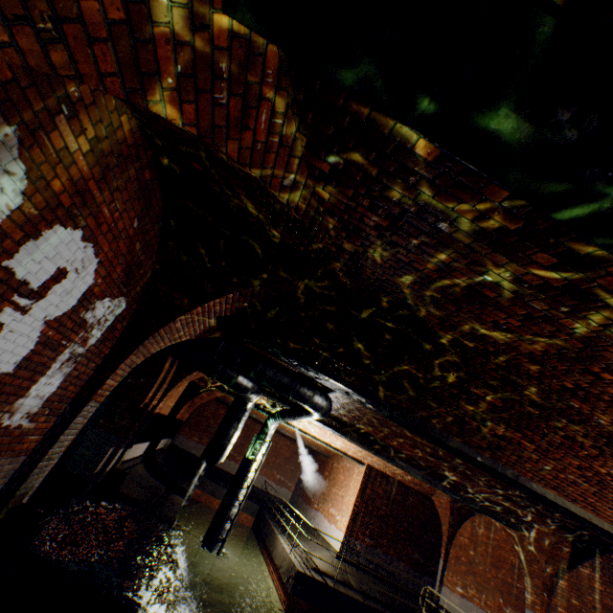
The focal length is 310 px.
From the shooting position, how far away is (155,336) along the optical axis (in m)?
4.99

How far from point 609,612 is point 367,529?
7934 millimetres

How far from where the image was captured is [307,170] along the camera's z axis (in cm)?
246

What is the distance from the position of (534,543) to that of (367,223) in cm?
1377

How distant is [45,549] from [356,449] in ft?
37.8

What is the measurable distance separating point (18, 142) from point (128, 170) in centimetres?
113

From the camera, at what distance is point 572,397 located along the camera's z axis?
3680 millimetres

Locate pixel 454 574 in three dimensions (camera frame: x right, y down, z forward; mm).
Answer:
(6484, 11730, 13430)

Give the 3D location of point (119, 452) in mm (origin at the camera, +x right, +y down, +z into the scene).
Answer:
(-5021, 3917, 8219)

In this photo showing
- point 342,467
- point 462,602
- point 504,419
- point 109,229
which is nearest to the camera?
point 109,229

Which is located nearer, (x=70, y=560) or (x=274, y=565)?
(x=70, y=560)

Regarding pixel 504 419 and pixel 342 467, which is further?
pixel 342 467

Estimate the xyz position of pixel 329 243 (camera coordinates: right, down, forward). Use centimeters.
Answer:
(25, -67, 326)

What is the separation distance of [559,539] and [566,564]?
110cm

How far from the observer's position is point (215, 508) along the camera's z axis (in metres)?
19.0

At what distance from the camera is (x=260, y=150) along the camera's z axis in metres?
2.27

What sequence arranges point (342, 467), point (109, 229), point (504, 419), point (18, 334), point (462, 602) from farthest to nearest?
1. point (342, 467)
2. point (462, 602)
3. point (504, 419)
4. point (109, 229)
5. point (18, 334)

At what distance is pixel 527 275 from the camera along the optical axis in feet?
7.57

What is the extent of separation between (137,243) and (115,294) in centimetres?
76

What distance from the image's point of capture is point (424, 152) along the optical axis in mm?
1791

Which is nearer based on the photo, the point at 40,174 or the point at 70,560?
the point at 40,174

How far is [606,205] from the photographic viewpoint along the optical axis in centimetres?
145

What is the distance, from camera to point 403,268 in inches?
120
